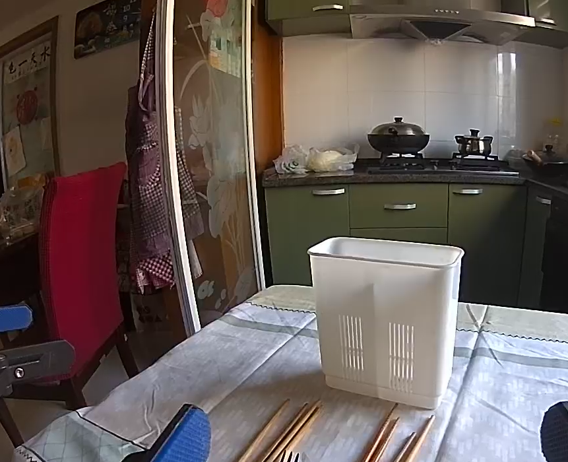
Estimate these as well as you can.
Determine the distance from the spot at (114, 158) to the spot at (282, 55). Report lengths in metres. A rough figure will do. Number only.
1.3
Which one is farther, camera-wise: the white plastic utensil holder near (387, 319) or the spot at (109, 402)?
spot at (109, 402)
Which has the lower depth value, the spot at (114, 158) or the spot at (342, 173)?
spot at (342, 173)
How far into the scene is the spot at (554, 247), counting from the camera? Report lengths in metres. A rough figure will do. Number only.
1.4
What's the length of the vector from the spot at (57, 142) to the white plastic utensil holder near (387, 319)? Report lengths in metres. A rough figure will do. Number only.
3.1
Tell me: the spot at (282, 55) or the spot at (126, 409), which is nearer the camera?
spot at (126, 409)
Depth of the spot at (57, 142) from the viewer? Report lengths in metres. A rough figure will do. Number only.
2.7
